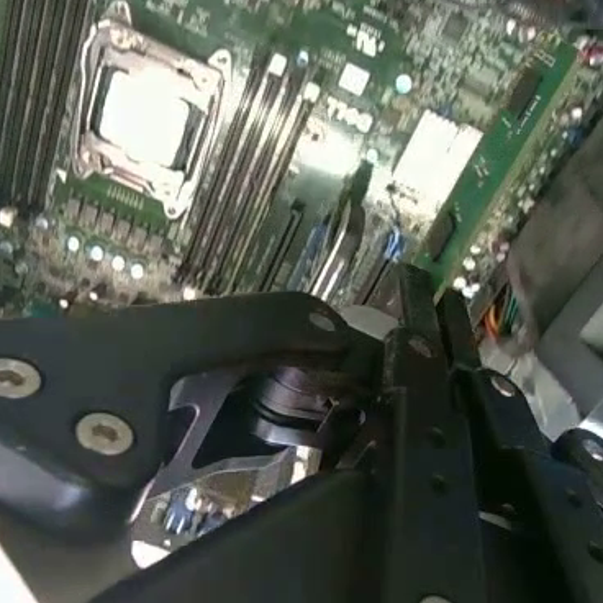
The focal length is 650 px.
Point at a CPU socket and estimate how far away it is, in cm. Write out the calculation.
Location: (148, 99)
Edge pixels: (81, 80), (215, 142)
Apparent size = sqrt((215 - 81)^2 + (142 - 80)^2) = 148 px
True size: about 7.7 cm
Depth = focal length * true size / apparent size = 650 * 7.7 / 148 = 33.8 cm
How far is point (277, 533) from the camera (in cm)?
7.5
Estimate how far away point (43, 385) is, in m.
0.08
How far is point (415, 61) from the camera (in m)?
0.34
